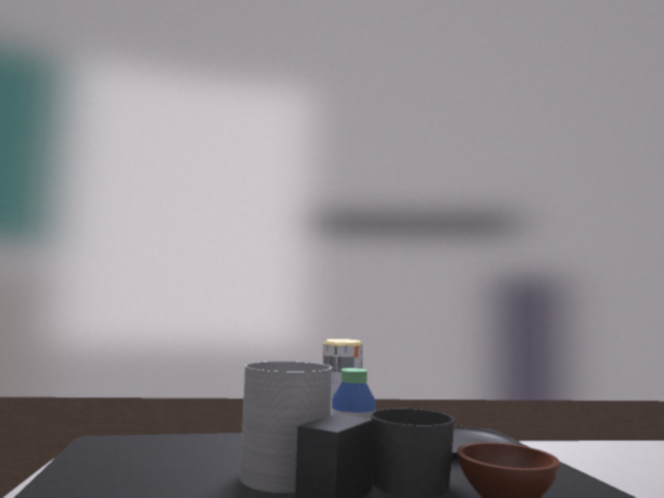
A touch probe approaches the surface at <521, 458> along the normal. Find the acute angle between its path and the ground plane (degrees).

19 deg

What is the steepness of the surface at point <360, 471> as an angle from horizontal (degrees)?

90 deg

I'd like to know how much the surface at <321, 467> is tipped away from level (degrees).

90 deg

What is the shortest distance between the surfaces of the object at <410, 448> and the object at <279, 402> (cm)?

4 cm

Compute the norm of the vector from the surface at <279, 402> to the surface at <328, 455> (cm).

8 cm

